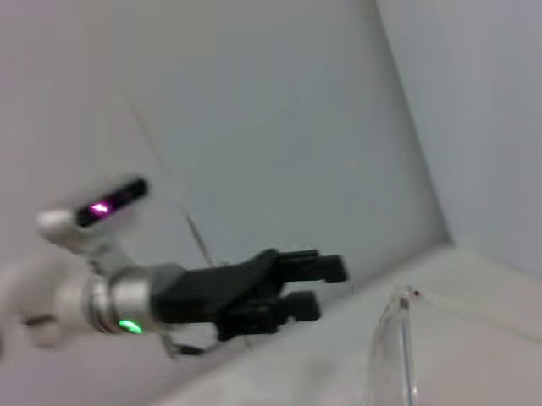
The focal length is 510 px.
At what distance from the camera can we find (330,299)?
78.3 centimetres

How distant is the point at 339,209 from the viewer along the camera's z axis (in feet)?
2.532

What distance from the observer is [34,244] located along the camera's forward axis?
2.120 ft

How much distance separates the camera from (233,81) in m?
0.672

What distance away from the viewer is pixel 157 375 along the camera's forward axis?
29.44 inches

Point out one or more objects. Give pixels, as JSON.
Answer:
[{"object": "glasses", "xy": [398, 347]}]

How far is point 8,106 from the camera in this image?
610 mm

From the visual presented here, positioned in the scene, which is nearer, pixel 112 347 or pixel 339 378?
pixel 339 378

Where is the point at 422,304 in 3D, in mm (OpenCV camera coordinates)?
(193, 132, 683)

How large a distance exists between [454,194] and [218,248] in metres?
0.351

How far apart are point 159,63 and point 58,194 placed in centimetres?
20.5

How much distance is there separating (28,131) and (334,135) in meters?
0.398

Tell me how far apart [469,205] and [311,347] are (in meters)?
0.298

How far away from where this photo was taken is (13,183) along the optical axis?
622 millimetres

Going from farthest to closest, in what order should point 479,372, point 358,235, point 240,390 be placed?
1. point 358,235
2. point 240,390
3. point 479,372

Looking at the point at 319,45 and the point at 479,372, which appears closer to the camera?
the point at 479,372

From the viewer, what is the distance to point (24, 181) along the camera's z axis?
0.625 meters

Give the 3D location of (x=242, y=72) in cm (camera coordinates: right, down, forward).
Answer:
(-4.5, -17.3, 67.2)
